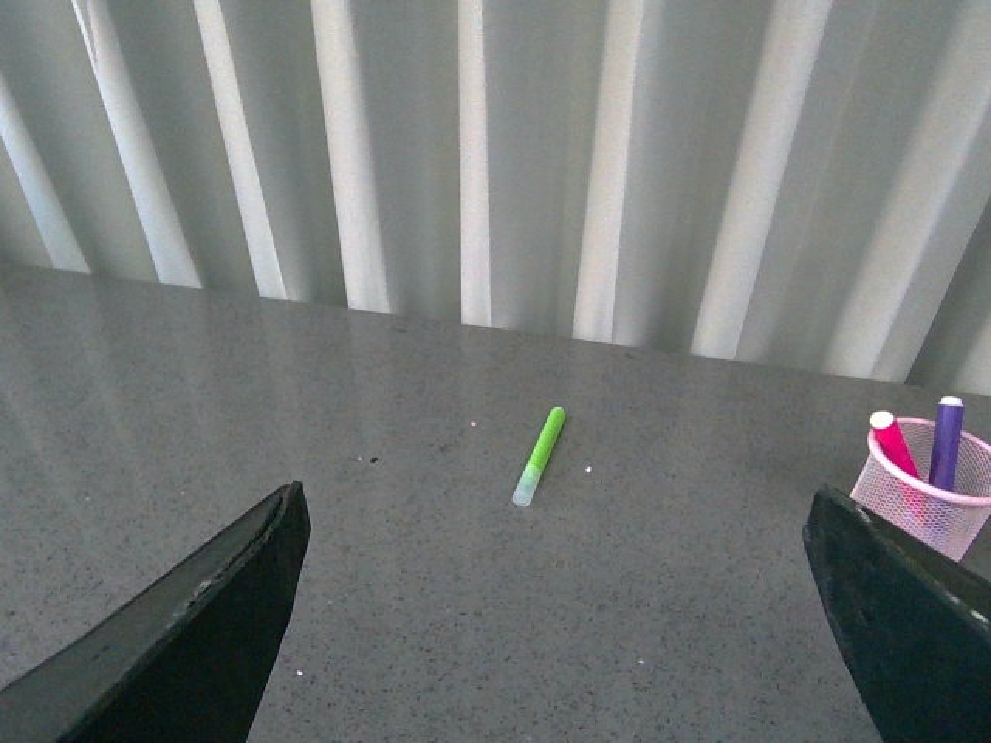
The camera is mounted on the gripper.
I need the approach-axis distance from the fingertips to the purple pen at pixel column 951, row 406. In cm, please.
27.8
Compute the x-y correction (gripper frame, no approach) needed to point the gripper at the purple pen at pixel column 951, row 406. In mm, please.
right by 306, then down by 157
